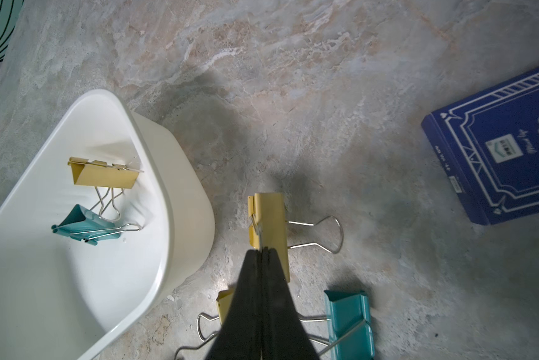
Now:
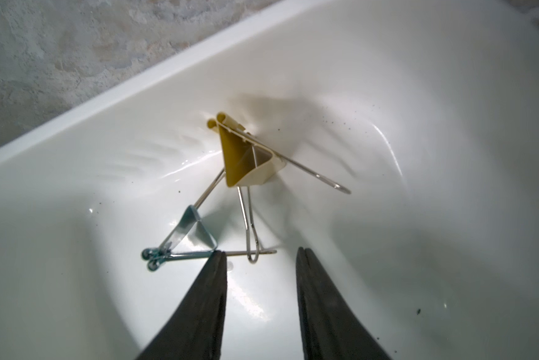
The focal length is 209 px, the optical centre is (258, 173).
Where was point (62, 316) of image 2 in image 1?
[46, 325]
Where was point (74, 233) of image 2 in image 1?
[52, 274]
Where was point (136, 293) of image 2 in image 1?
[85, 297]
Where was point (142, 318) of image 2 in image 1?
[89, 311]
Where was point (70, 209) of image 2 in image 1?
[47, 260]
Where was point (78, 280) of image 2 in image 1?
[56, 303]
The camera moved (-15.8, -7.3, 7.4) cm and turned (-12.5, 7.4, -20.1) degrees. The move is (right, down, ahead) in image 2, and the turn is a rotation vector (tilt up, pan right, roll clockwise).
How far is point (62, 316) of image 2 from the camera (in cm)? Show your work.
Match in image 1: (46, 325)
Lens distortion: small, but non-square pixels can throw off triangulation
Estimated depth ≈ 13.3 cm
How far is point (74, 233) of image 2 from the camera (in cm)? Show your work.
Match in image 1: (52, 274)
Lens distortion: small, but non-square pixels can throw off triangulation
Estimated depth ≈ 14.3 cm
